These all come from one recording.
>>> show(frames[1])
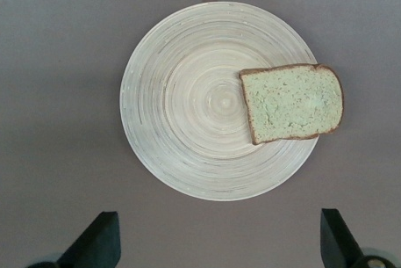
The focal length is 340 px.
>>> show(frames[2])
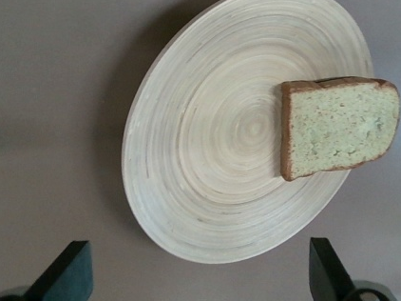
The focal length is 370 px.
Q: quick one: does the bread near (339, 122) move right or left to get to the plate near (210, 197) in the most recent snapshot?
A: left
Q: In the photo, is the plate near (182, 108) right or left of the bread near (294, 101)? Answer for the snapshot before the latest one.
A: left
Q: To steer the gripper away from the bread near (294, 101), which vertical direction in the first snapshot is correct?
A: down
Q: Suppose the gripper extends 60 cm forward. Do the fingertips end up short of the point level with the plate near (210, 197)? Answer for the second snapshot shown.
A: no
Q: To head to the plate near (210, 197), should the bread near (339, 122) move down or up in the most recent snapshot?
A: down
